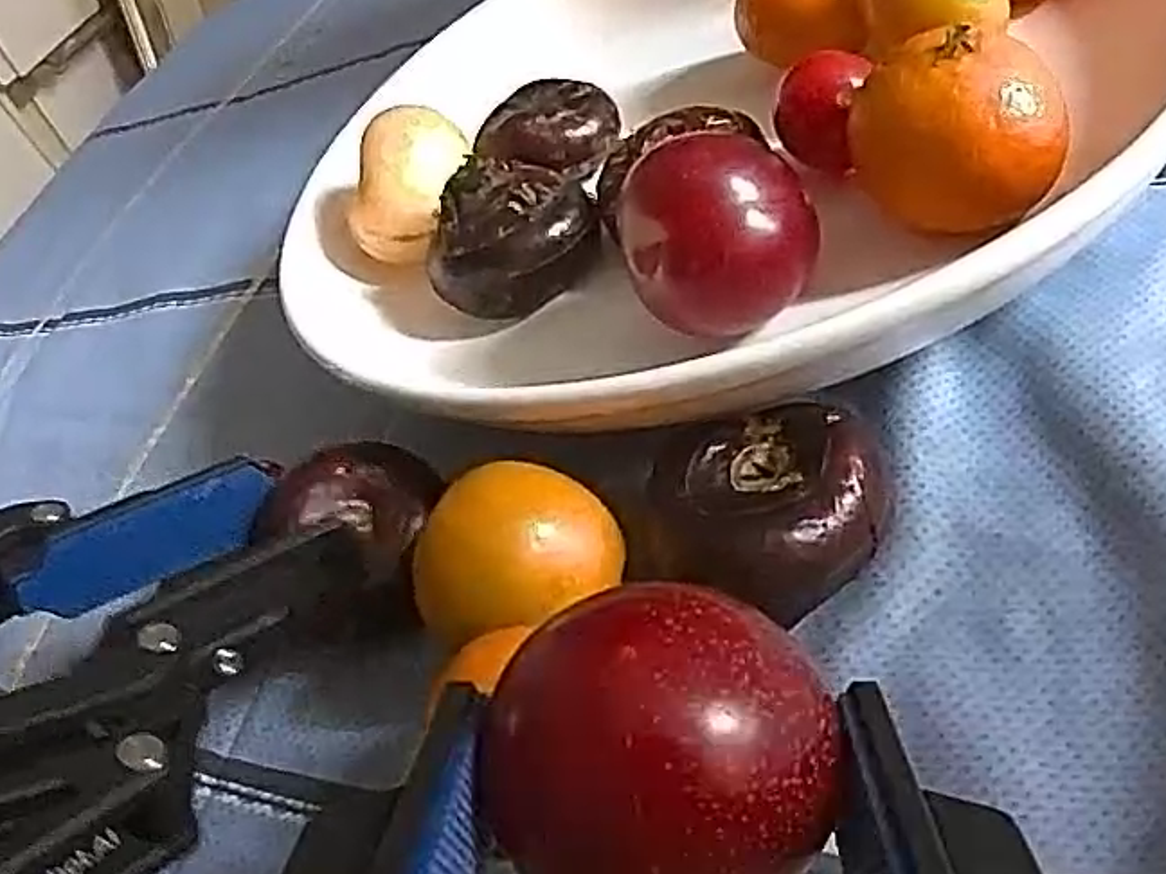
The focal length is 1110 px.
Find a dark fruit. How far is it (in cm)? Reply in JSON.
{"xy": [663, 738], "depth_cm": 10.1}
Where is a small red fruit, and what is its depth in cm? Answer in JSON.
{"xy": [814, 98], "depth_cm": 24.0}
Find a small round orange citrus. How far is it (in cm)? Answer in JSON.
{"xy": [963, 114], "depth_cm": 20.1}
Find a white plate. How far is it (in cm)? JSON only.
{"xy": [634, 8], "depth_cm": 36.0}
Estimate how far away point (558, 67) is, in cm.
35.6
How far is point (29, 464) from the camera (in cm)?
35.4
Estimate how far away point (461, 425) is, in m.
0.26
